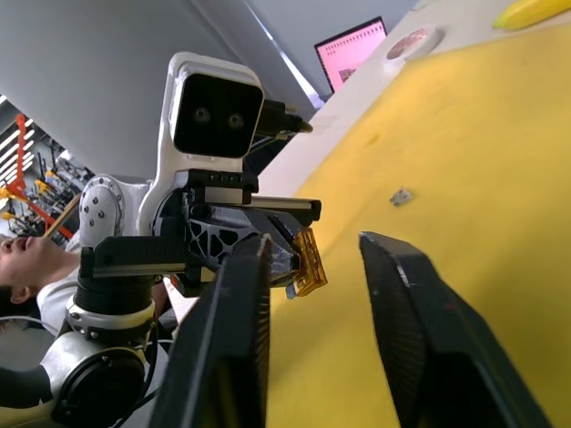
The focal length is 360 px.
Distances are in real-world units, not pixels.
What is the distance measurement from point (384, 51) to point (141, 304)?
646 millimetres

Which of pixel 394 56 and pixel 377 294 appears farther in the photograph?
pixel 394 56

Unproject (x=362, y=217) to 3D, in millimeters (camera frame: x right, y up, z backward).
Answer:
(75, -3, -353)

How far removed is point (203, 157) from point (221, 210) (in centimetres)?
4.8

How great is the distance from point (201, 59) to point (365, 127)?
0.36 m

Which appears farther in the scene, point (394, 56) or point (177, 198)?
point (394, 56)

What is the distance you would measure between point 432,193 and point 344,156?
7.25 inches

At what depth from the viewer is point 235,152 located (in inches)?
7.55

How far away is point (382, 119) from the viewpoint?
0.48 m

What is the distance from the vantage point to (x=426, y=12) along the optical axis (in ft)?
2.31

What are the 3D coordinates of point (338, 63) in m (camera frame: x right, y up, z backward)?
(0.169, 0.485, -1.150)

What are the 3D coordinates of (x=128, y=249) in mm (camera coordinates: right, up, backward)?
(-69, -16, -158)

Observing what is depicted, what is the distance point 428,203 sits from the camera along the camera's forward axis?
0.997ft

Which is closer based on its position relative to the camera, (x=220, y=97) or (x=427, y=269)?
(x=427, y=269)

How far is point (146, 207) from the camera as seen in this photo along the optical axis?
19.9 centimetres

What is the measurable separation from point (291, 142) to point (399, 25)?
0.35 m

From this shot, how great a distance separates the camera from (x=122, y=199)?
25.3 centimetres

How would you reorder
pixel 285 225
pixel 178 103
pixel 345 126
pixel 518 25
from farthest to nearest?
pixel 345 126
pixel 518 25
pixel 178 103
pixel 285 225

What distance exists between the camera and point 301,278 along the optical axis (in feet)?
0.35

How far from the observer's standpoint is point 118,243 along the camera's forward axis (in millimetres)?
157

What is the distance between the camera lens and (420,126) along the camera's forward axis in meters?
0.40

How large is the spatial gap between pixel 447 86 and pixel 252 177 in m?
0.33

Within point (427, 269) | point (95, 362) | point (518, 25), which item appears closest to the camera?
point (427, 269)
